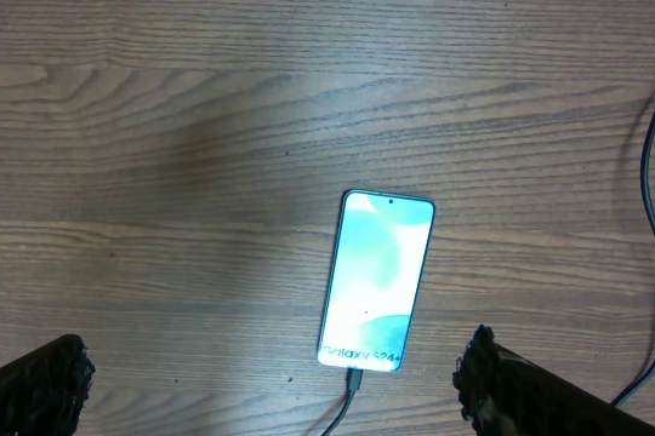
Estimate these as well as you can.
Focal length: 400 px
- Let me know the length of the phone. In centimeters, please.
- 15.8 cm
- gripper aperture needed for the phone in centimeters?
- 7.5 cm
